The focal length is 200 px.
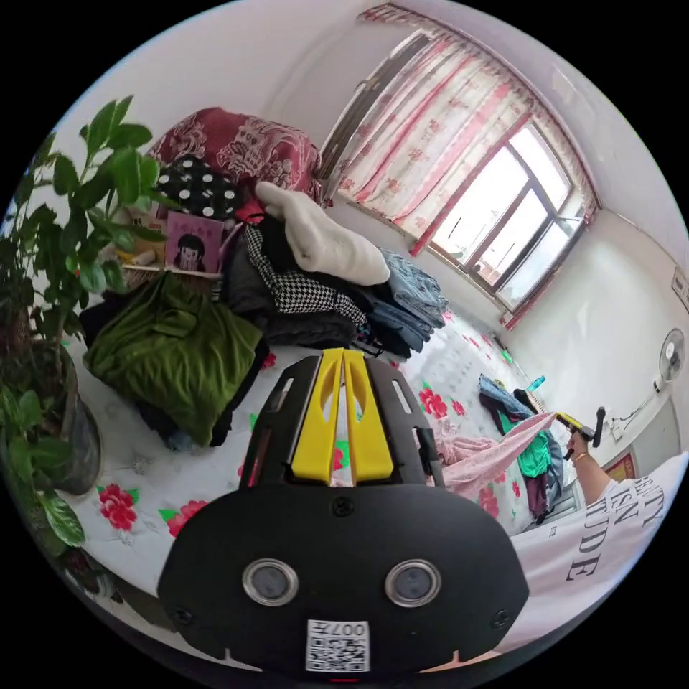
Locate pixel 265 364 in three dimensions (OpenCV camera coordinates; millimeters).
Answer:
(-182, 32, 438)

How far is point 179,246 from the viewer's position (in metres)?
0.415

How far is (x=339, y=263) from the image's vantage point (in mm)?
366

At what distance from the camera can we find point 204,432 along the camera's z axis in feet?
0.673

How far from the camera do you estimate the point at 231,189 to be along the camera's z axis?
17.49 inches

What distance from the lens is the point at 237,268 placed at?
0.411m

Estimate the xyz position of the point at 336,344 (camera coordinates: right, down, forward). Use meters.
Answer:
(-0.026, -0.016, 0.572)

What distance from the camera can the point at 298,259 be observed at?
33.8 centimetres

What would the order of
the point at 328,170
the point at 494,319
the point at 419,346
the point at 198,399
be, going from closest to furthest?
the point at 198,399, the point at 419,346, the point at 328,170, the point at 494,319

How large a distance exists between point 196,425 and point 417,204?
1.781 meters

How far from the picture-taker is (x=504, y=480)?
1.672ft

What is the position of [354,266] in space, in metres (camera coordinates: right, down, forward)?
(0.017, -0.172, 0.396)

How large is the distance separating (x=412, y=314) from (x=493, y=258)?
1.947 meters

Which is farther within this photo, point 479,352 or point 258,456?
point 479,352

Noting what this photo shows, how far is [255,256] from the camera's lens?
394 mm

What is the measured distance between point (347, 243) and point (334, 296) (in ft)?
0.379

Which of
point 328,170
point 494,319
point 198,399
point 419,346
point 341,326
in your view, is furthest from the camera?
point 494,319

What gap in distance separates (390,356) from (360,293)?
0.312m

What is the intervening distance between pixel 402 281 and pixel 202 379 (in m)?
0.545

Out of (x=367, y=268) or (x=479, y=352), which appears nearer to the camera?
(x=367, y=268)

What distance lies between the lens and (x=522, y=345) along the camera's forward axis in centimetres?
180.1

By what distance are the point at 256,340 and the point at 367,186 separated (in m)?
1.506

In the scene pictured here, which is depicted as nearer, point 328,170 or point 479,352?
point 328,170
